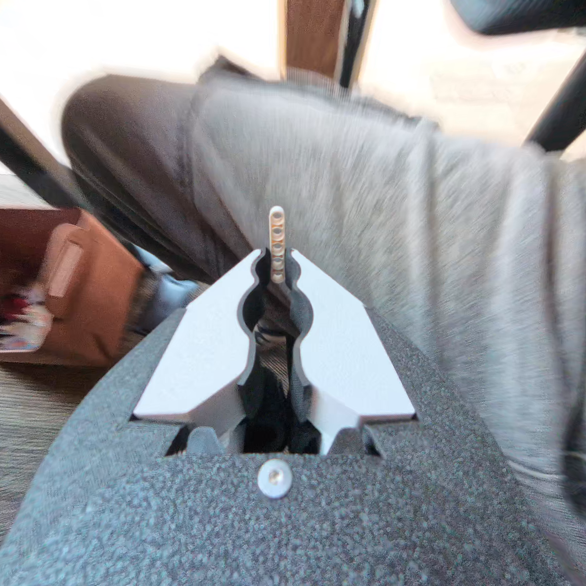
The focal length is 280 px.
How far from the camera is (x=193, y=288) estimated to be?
0.821m

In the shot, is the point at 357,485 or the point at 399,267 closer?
the point at 357,485

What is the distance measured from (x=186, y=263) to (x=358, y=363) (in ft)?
0.752

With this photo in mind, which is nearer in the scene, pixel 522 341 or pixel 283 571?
pixel 283 571

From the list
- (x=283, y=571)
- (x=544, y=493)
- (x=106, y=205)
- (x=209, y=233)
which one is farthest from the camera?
(x=106, y=205)

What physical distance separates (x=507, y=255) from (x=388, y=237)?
0.211ft

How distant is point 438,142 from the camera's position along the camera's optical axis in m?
0.186

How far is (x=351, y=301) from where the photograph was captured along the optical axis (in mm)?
101

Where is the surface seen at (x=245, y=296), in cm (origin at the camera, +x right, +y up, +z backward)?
(-1.8, -0.1, -10.1)

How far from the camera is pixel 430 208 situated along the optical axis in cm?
17.3

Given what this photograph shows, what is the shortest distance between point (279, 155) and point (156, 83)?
0.413ft

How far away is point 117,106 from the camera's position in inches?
8.29

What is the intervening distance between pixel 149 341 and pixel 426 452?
75mm

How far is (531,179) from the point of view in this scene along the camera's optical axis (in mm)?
172

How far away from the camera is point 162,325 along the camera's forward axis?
8.7 cm

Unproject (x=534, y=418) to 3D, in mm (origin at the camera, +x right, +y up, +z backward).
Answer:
(122, -63, -152)

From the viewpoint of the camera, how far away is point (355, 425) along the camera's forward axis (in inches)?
2.57

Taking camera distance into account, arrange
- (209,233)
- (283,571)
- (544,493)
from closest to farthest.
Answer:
(283,571) → (544,493) → (209,233)

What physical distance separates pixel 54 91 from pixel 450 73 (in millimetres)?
1767

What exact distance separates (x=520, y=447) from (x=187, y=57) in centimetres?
177.3

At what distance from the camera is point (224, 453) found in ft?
0.195

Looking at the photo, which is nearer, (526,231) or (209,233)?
(526,231)

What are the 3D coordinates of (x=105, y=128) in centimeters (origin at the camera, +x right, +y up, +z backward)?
(-15.3, 13.4, -21.4)
